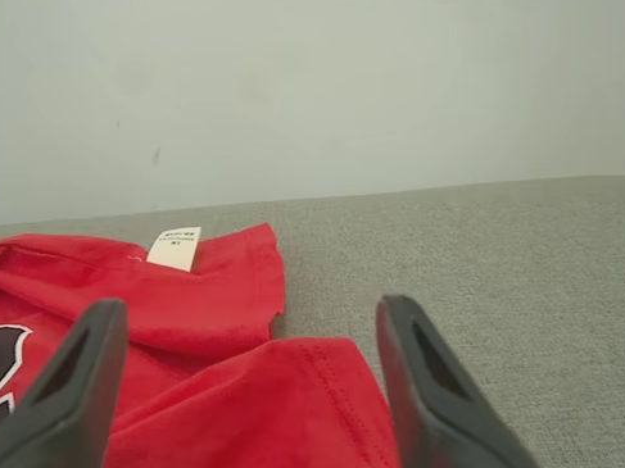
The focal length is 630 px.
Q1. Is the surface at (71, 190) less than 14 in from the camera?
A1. no

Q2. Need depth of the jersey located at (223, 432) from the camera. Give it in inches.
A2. It's about 8.0 in away.

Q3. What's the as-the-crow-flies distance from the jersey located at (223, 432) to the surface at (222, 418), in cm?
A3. Approximately 0.5 cm.

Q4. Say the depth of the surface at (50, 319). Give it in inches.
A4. That's 11.7 in.

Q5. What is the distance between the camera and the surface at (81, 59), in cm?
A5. Maybe 56.6 cm.

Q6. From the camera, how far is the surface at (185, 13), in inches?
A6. Close to 22.0 in.

